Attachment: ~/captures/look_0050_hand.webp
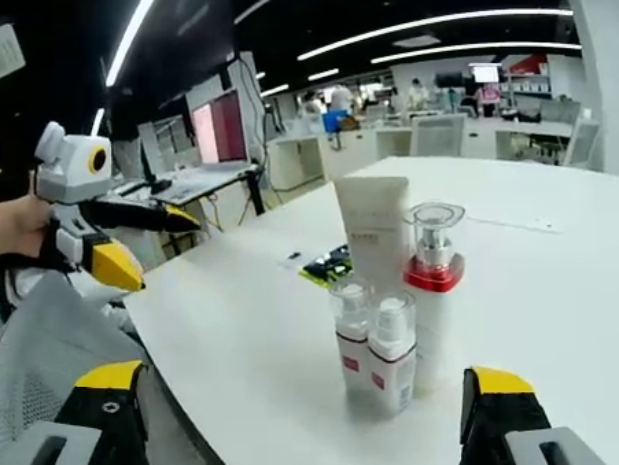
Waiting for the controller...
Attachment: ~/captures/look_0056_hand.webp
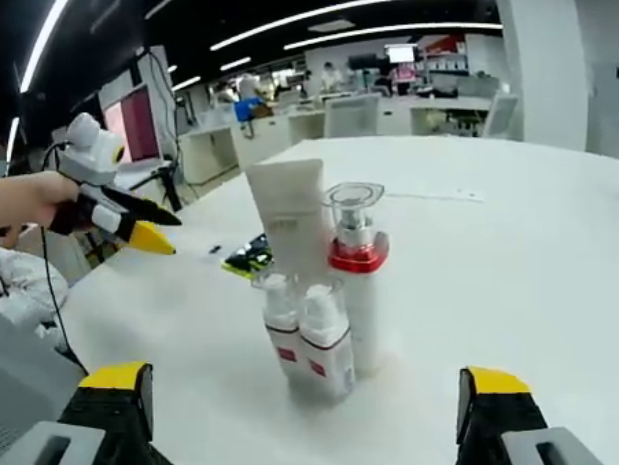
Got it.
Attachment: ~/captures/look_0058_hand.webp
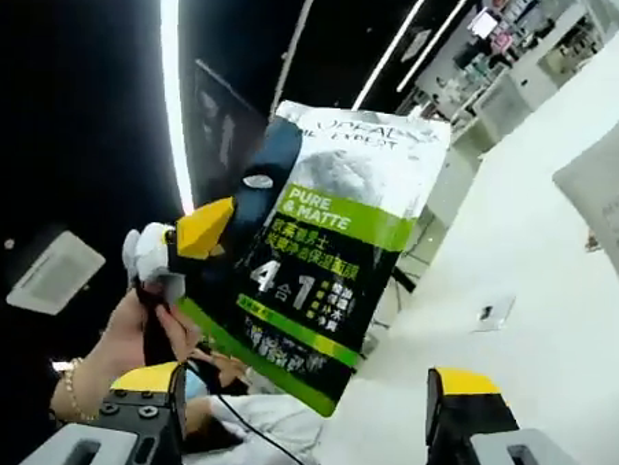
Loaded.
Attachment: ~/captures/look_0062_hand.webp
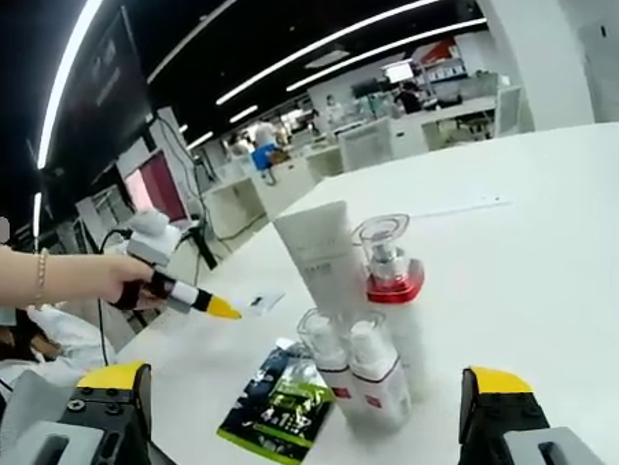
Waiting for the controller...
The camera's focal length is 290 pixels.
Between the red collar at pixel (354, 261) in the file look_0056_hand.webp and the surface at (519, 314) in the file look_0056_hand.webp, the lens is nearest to the red collar at pixel (354, 261) in the file look_0056_hand.webp.
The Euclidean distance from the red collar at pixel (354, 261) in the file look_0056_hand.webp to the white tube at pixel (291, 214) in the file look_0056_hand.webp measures 5.6 centimetres.
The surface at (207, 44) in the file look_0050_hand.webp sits 62.0 centimetres from the camera.
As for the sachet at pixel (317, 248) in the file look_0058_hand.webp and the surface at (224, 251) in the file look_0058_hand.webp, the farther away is the surface at (224, 251) in the file look_0058_hand.webp.
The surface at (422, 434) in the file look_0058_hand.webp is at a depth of 26.2 centimetres.
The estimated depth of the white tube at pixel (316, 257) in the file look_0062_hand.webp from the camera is 21.5 centimetres.
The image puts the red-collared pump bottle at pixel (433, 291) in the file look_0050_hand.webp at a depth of 17.8 centimetres.
